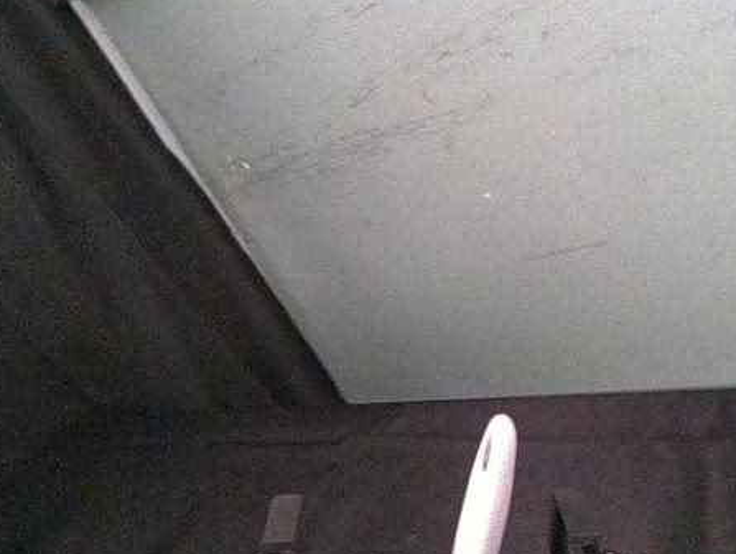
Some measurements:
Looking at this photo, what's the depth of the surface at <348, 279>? Looks like 93.0 cm.
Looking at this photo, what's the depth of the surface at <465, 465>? Looks like 42.5 cm.
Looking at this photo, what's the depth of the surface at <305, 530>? Looks like 45.9 cm.
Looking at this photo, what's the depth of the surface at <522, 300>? Looks like 79.8 cm.
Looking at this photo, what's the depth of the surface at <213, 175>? Looks like 95.1 cm.
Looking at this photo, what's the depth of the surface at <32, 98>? Looks like 86.1 cm.
